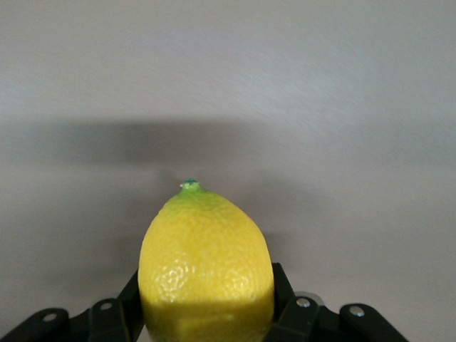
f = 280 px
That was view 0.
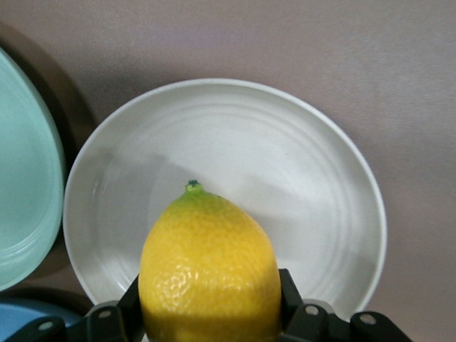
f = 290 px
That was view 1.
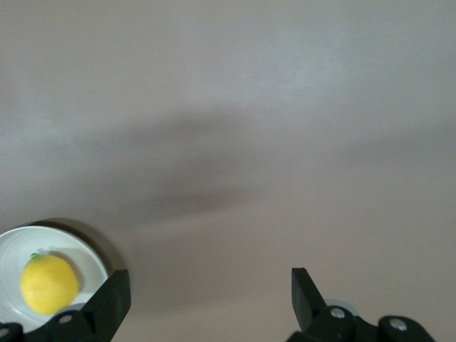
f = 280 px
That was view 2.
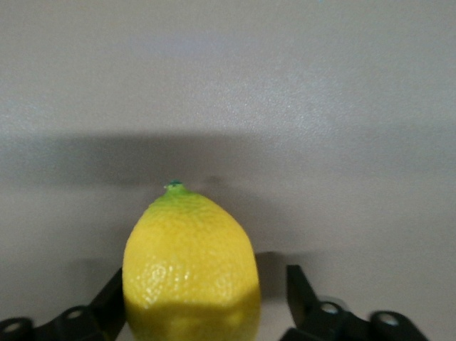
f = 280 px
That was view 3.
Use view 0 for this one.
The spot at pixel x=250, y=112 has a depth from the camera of 171 mm.
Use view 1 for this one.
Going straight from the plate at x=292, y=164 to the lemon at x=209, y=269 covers 92 mm.
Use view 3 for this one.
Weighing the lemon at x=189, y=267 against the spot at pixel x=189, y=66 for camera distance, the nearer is the lemon at x=189, y=267.
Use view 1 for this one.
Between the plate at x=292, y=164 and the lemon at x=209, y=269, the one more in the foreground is the lemon.
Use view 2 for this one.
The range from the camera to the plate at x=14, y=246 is 412 mm.
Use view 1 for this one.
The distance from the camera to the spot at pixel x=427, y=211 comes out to 191 mm.
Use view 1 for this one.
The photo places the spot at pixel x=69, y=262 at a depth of 236 mm.
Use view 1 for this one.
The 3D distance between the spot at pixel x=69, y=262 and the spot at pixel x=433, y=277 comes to 279 mm.
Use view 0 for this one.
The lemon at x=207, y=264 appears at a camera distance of 115 mm.
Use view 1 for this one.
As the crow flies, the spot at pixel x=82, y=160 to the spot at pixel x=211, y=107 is 88 mm.
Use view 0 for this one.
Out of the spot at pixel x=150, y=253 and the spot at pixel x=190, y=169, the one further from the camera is the spot at pixel x=190, y=169.
